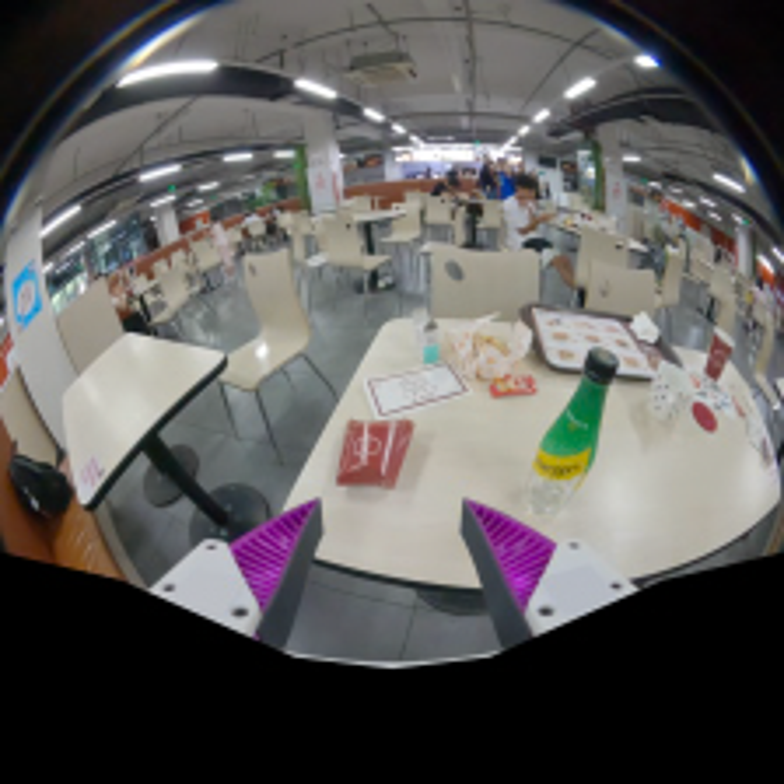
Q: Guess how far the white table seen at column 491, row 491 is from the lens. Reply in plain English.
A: Its depth is about 13.8 inches.
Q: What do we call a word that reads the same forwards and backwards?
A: Such a word is called a palindrome.
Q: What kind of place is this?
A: a large indoor food court or canteen
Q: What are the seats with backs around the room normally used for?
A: They are used for people to sit on.
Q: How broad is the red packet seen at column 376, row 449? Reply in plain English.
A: It's about 3.4 inches across.
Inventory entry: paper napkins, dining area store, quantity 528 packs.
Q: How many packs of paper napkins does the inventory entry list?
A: The entry lists 528 packs of paper napkins.
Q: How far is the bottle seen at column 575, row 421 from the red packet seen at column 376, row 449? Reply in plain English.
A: The distance is about 9.4 inches.
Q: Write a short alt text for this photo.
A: A wide fisheye view of a gripper facing a table with a green bottle, a tray and food wrappers.
